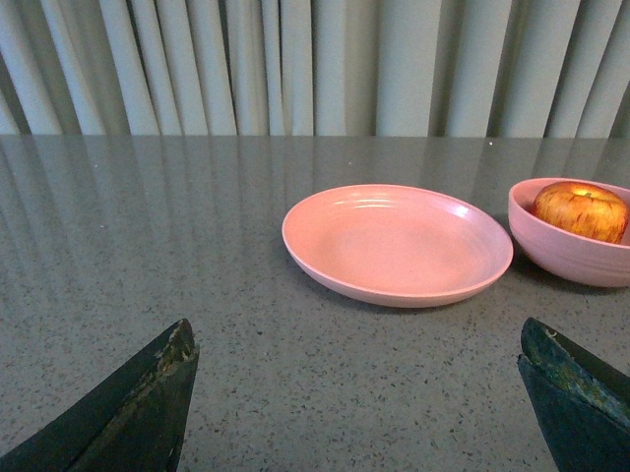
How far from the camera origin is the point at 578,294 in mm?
307

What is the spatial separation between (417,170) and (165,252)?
370 millimetres

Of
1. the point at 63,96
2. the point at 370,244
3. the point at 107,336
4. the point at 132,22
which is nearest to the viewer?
the point at 107,336

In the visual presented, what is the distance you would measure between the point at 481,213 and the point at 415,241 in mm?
67

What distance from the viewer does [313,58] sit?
0.658 meters

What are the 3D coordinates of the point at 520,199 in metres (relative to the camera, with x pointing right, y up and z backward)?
(0.187, 0.039, -0.356)

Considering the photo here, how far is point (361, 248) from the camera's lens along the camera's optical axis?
1.171 ft

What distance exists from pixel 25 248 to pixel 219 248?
0.600 ft

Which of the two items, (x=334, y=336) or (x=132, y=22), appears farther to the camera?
(x=132, y=22)

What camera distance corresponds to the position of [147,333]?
0.867ft

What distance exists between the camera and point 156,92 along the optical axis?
67.4 centimetres

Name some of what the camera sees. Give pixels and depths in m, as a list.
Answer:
- bowl (566, 256): 0.283 m
- plate (394, 241): 0.368 m

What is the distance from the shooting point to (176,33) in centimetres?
62.1

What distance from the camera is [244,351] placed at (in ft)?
0.824

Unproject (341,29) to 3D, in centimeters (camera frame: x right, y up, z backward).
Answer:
(4.2, 33.9, -62.5)

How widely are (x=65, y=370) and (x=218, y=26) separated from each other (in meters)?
0.575

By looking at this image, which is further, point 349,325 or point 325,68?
point 325,68

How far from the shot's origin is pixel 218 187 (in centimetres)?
49.6
